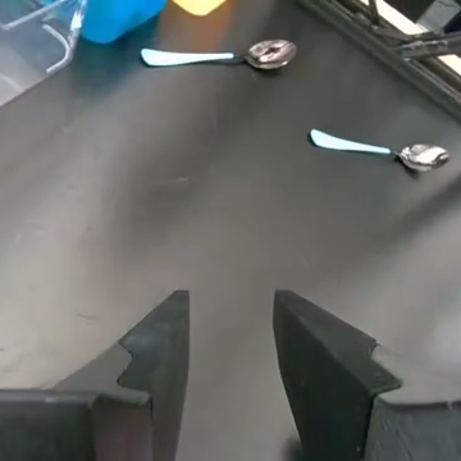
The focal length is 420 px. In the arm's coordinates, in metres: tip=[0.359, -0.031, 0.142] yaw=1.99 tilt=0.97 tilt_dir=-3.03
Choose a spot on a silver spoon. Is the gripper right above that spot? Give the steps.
Silver spoon: pixel (272, 53)
Spot straight below the gripper: (104, 399)
Gap right in the picture ≈ 0.126 m
Gap up in the picture ≈ 0.334 m
Picture right, in the arm's axes = (cos(yaw), sin(yaw)) = (cos(1.99), sin(1.99)) = (-0.407, 0.913)
Picture up, in the arm's axes = (-sin(yaw), cos(yaw)) = (-0.913, -0.407)
Move = gap right × picture right + gap up × picture up = 0.126 × (-0.407, 0.913) + 0.334 × (-0.913, -0.407) = (-0.356, -0.021) m
Target = tip + move = (0.359, -0.031) + (-0.356, -0.021) = (0.003, -0.052) m
Length of the move = √((-0.356)² + (-0.021)²) = 0.357 m
Lined up (within 0.02 m)? 0.357 ≥ 0.02, so no
